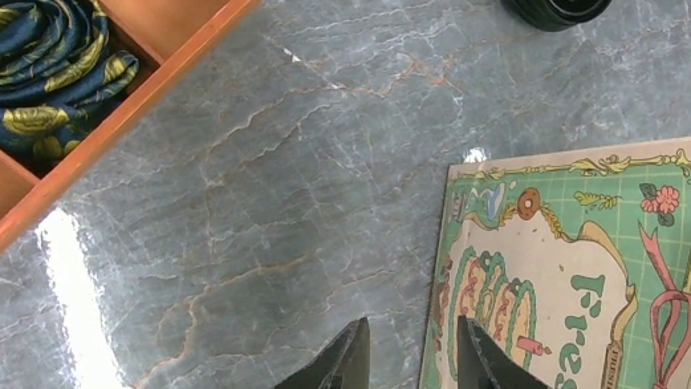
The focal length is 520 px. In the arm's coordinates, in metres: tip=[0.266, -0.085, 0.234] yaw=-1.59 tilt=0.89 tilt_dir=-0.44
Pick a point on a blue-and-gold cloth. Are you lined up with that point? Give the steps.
Blue-and-gold cloth: pixel (55, 76)
Spot straight below the gripper: (263, 264)
Gap right in the image ≈ -0.105 m
Gap up in the image ≈ 0.097 m
Image right, in the arm's axes = (cos(yaw), sin(yaw)) = (cos(-1.59), sin(-1.59)) = (-0.019, -1.000)
Image up, in the arm's axes = (-sin(yaw), cos(yaw)) = (1.000, -0.019)
Move = gap right × image right + gap up × image up = -0.105 × (-0.019, -1.000) + 0.097 × (1.000, -0.019) = (0.099, 0.103) m
Target = tip + move = (0.266, -0.085) + (0.099, 0.103) = (0.365, 0.018) m
Length of the move = √(0.099² + 0.103²) = 0.143 m
Lined up (within 0.02 m)? 0.143 ≥ 0.02, so no
